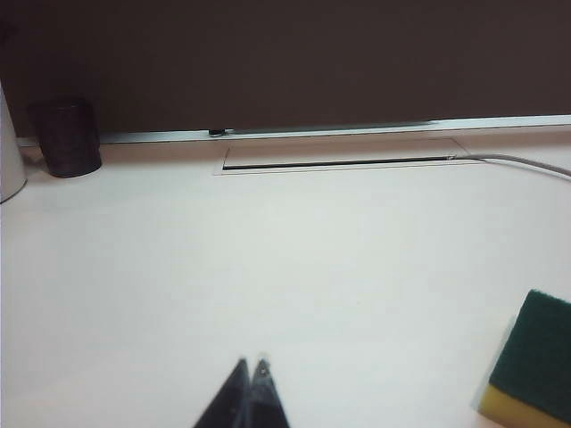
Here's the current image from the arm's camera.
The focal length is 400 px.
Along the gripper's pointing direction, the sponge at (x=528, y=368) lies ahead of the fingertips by 0.108 m.
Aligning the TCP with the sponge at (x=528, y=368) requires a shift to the right.
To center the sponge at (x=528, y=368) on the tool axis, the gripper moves 0.152 m right and 0.123 m down.
